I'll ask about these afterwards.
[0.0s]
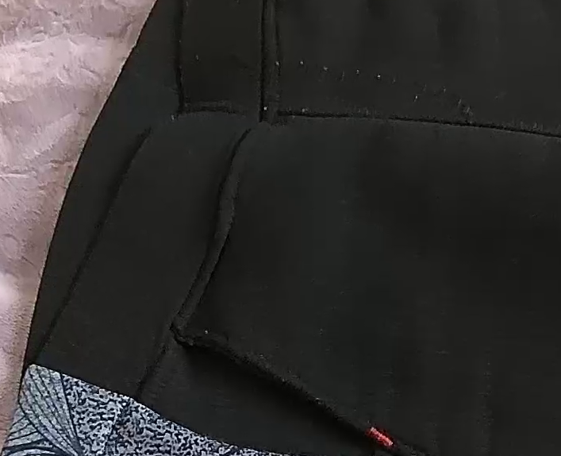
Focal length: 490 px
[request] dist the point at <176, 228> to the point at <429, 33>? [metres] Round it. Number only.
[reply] 0.17
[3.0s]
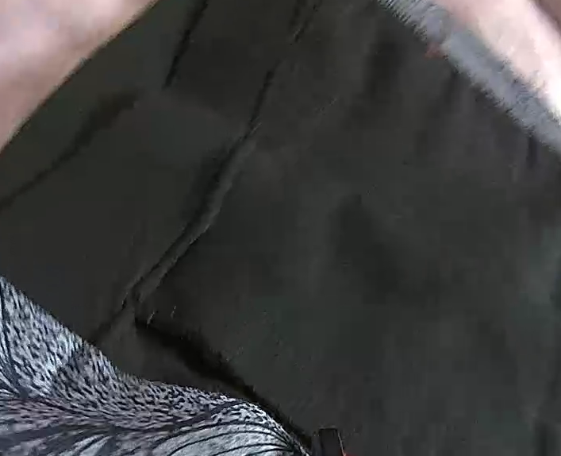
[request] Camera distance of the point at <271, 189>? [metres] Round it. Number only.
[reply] 0.22
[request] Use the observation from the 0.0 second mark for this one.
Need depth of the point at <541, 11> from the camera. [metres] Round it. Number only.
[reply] 0.24
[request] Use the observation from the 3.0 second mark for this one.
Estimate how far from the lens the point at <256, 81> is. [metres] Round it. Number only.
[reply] 0.24
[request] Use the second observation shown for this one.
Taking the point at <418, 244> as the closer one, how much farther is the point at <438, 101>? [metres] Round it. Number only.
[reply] 0.06
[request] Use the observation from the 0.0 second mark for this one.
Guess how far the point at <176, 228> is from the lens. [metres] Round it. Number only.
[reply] 0.22
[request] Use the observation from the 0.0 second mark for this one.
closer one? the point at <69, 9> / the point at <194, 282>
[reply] point at <194, 282>
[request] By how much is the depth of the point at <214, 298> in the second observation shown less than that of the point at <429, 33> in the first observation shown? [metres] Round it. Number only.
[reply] 0.06
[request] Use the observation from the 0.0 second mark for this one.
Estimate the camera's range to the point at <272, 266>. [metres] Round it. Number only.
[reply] 0.20
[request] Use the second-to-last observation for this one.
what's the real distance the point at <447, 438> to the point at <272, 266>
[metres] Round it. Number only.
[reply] 0.10
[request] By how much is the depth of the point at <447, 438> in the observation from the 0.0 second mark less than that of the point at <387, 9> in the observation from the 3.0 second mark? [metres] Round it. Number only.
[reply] 0.14
